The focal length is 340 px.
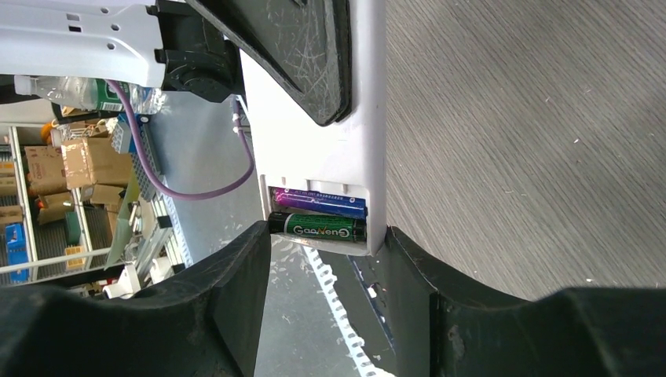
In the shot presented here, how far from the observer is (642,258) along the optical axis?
0.209 m

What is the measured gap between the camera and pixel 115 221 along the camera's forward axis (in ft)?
10.271

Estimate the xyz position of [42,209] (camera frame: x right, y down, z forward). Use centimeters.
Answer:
(-265.8, 17.8, 304.8)

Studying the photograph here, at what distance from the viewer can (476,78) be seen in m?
0.269

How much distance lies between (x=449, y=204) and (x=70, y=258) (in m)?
3.716

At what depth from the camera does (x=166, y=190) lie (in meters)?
0.351

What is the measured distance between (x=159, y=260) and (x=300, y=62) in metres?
0.834

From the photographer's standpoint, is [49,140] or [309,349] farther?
[49,140]

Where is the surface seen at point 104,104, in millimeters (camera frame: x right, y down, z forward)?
(-446, -164, 652)

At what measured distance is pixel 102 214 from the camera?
127.12 inches

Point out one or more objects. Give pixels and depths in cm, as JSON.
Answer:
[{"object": "blue-purple battery", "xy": [318, 202], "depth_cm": 13.6}, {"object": "remote", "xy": [314, 149], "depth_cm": 12.5}, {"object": "green battery", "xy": [318, 226], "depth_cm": 13.9}]

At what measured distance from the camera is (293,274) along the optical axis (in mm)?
108

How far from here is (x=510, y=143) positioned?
25.6 centimetres

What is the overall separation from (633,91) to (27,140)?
4516 millimetres

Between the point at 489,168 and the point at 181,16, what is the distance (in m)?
0.319

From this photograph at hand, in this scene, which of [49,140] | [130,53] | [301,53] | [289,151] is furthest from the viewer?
[49,140]

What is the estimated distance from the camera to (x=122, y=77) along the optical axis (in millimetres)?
318

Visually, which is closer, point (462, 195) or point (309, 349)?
point (462, 195)
